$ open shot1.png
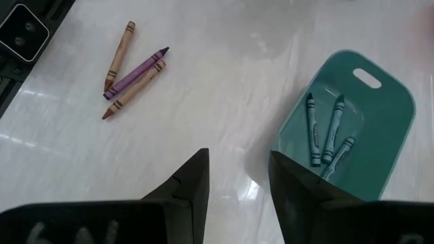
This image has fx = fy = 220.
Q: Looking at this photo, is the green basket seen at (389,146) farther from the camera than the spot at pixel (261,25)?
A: no
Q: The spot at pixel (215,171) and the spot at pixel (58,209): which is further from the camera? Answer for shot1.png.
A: Probably the spot at pixel (215,171).
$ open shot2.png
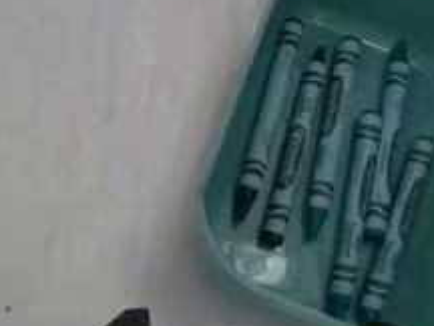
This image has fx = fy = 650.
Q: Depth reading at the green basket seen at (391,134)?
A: Roughly 27.6 centimeters.
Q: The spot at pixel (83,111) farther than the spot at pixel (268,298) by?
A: It's 6.2 centimeters farther away.
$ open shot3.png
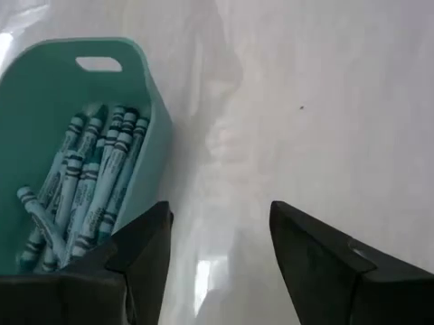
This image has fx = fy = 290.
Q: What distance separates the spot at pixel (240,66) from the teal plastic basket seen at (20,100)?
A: Looks like 14.9 centimeters.
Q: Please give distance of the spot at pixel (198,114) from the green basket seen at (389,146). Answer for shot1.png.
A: Roughly 20.4 centimeters in a straight line.
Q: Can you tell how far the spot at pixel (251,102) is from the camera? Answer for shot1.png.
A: Depth: 26.6 centimeters.
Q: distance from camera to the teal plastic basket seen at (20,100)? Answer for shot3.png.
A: The camera is 17.8 centimeters from the teal plastic basket seen at (20,100).
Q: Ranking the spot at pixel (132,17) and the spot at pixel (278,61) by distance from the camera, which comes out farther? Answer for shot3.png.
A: The spot at pixel (132,17), I'd say.
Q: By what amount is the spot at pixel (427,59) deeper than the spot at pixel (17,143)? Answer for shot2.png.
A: Just about 4.7 centimeters.
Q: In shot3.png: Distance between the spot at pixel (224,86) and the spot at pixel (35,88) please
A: About 12.7 centimeters apart.
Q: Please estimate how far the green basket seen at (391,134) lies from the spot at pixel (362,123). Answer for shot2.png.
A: Roughly 1.3 centimeters.
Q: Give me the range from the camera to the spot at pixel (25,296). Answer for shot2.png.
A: 23.0 centimeters from the camera.
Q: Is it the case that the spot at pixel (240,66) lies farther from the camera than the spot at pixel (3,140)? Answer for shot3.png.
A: yes
